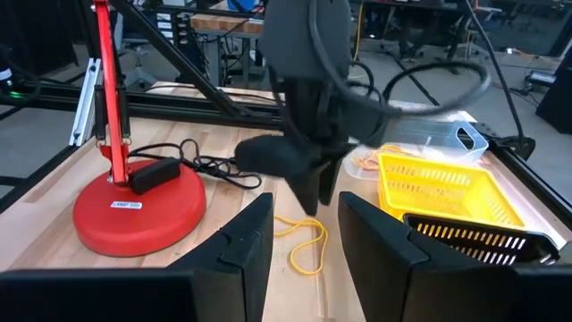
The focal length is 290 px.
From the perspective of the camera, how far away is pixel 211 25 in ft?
4.731

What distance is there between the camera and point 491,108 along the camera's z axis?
2.887 meters

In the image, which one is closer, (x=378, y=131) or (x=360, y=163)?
(x=378, y=131)

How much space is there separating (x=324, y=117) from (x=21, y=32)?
3.322 metres

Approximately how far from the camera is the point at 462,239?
1.051 ft

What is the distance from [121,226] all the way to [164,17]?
1541mm

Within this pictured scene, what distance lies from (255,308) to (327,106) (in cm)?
21.6

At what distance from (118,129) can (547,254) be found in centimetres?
47.8

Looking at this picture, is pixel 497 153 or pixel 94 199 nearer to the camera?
pixel 94 199

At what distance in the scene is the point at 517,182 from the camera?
47.3 centimetres

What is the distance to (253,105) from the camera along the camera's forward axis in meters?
0.584

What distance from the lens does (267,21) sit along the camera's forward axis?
0.629 ft

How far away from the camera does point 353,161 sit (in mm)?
477

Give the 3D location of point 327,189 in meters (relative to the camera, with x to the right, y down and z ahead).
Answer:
(0.050, 0.036, 0.337)

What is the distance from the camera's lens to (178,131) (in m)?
0.526

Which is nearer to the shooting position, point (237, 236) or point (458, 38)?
point (237, 236)

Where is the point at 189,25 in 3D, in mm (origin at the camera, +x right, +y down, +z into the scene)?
(-498, -701, 1530)
